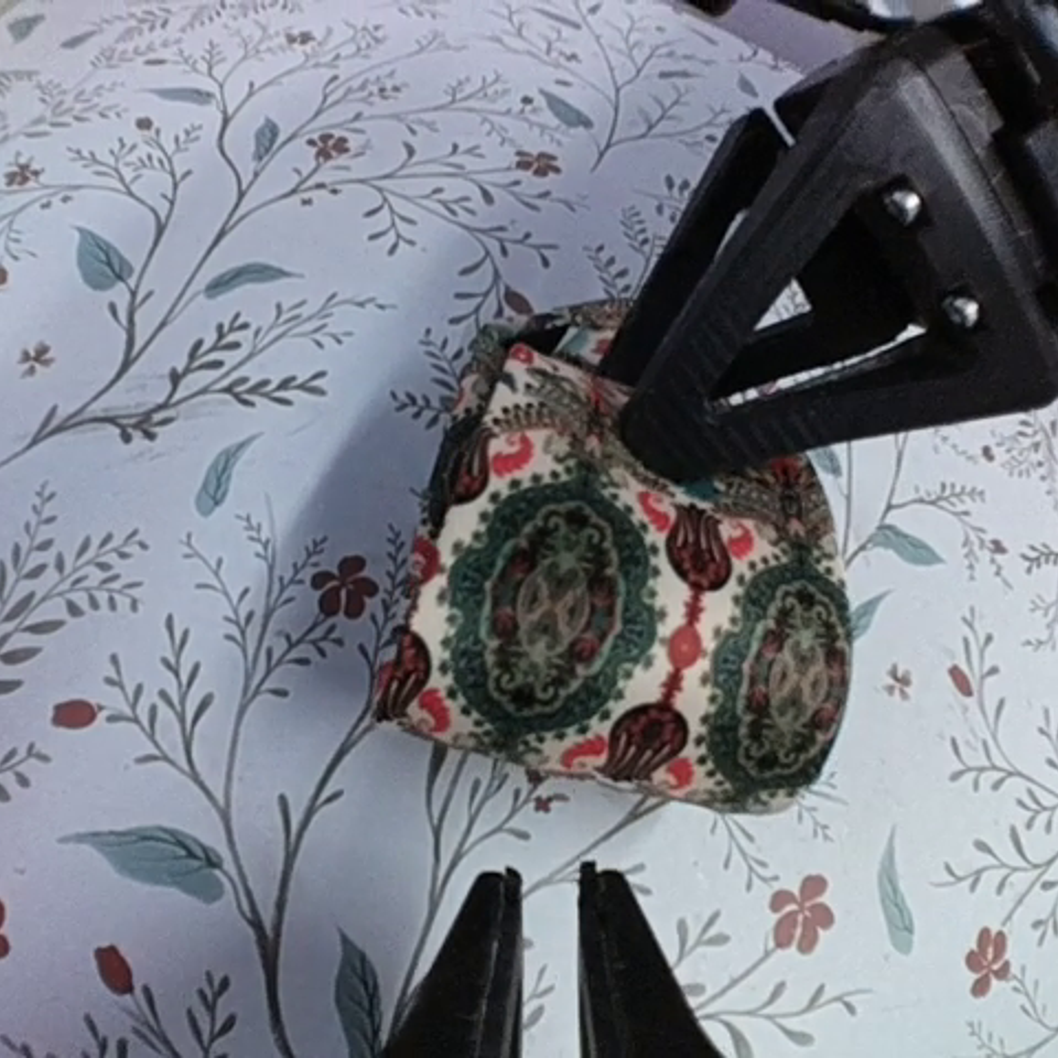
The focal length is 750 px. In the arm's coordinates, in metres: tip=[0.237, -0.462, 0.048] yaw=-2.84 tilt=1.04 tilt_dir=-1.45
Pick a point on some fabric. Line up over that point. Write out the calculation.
Fabric: at (622, 627)
Where the gripper would land: (485, 910)
Offset right in the picture ≈ 0.009 m
Offset up in the picture ≈ 0.039 m
Picture right, in the arm's axes = (cos(yaw), sin(yaw)) = (cos(-2.84), sin(-2.84)) = (-0.955, -0.297)
Picture up, in the arm's axes = (-sin(yaw), cos(yaw)) = (0.297, -0.955)
Move = offset right × picture right + offset up × picture up = 0.009 × (-0.955, -0.297) + 0.039 × (0.297, -0.955) = (0.003, -0.040) m
Goal = tip + move = (0.237, -0.462) + (0.003, -0.040) = (0.240, -0.502) m
Distance to move = √(0.003² + (-0.040)²) = 0.040 m
Already lined up (within 0.02 m)? 0.040 ≥ 0.02, so no
